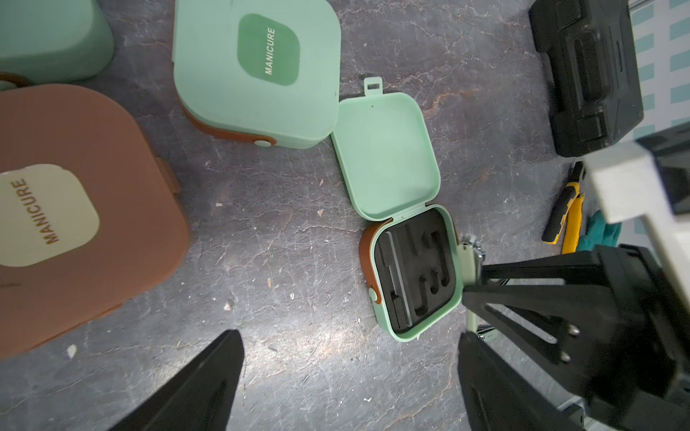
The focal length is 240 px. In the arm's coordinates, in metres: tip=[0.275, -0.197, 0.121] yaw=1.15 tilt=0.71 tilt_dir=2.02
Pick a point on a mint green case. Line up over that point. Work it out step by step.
Mint green case: pixel (382, 142)
Spot straight below the gripper: (281, 284)
Error right in the picture ≈ 0.097 m
Error up in the picture ≈ 0.119 m
Picture right, in the arm's axes = (cos(yaw), sin(yaw)) = (cos(1.15), sin(1.15)) = (0.408, 0.913)
Picture up, in the arm's axes = (-sin(yaw), cos(yaw)) = (-0.913, 0.408)
Move = error right × picture right + error up × picture up = 0.097 × (0.408, 0.913) + 0.119 × (-0.913, 0.408) = (-0.069, 0.137) m
New position = tip + move = (0.275, -0.197) + (-0.069, 0.137) = (0.206, -0.060) m
Length of the move = √((-0.069)² + 0.137²) = 0.153 m
Already lined up (within 0.02 m)? 0.153 ≥ 0.02, so no
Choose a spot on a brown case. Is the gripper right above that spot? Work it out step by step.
Brown case: pixel (63, 126)
Spot straight below the gripper: (281, 284)
Error right in the picture ≈ -0.113 m
Error up in the picture ≈ 0.090 m
Picture right, in the arm's axes = (cos(yaw), sin(yaw)) = (cos(1.15), sin(1.15)) = (0.408, 0.913)
Picture up, in the arm's axes = (-sin(yaw), cos(yaw)) = (-0.913, 0.408)
Move = error right × picture right + error up × picture up = -0.113 × (0.408, 0.913) + 0.090 × (-0.913, 0.408) = (-0.128, -0.066) m
New position = tip + move = (0.275, -0.197) + (-0.128, -0.066) = (0.147, -0.263) m
Length of the move = √((-0.128)² + (-0.066)²) = 0.144 m
Lined up (within 0.02 m)? 0.144 ≥ 0.02, so no
